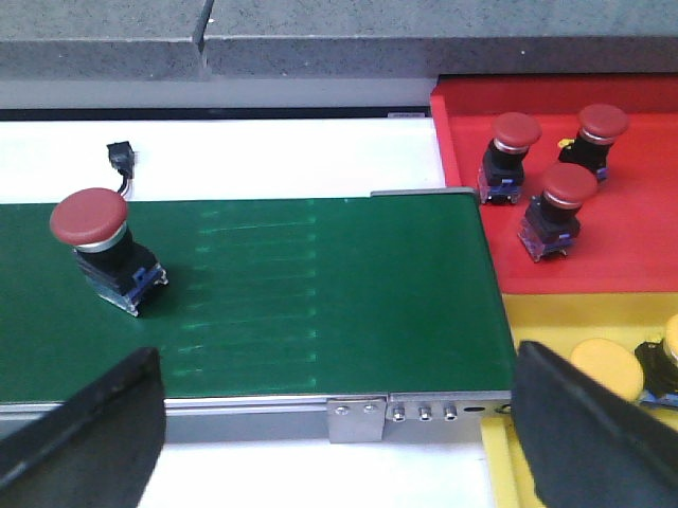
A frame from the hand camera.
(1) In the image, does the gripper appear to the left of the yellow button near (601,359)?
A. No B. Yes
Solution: B
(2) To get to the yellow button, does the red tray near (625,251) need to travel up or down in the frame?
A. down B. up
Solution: A
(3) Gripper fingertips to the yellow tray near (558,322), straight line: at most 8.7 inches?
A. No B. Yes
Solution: A
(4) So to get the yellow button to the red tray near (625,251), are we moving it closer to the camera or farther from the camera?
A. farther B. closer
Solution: A
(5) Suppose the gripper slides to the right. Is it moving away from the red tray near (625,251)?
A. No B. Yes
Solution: A
